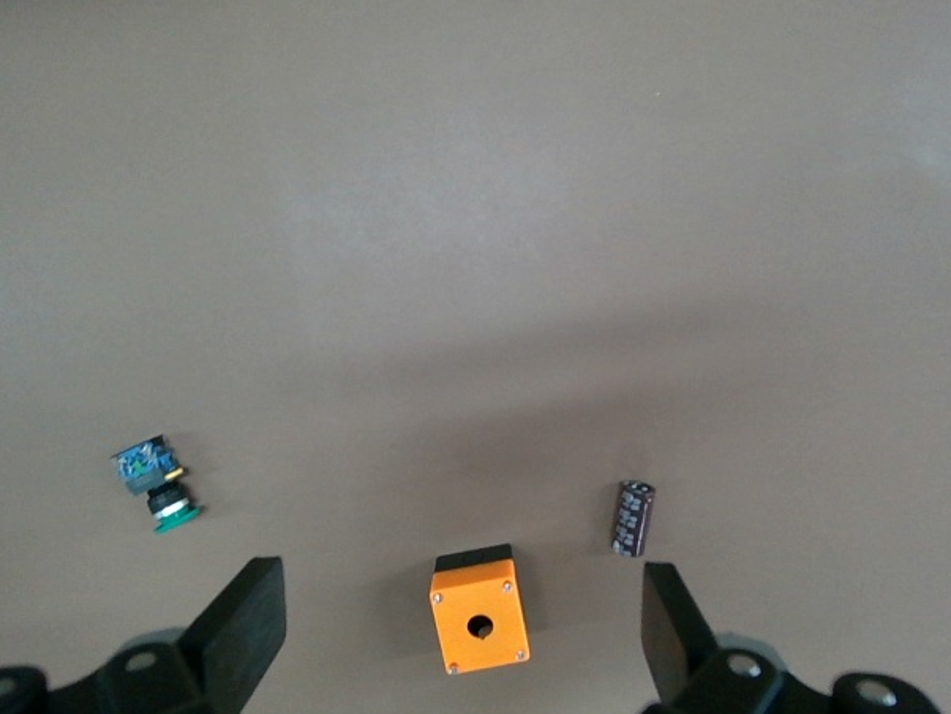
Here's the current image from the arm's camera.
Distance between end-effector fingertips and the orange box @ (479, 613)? Around 15 inches, I'd say.
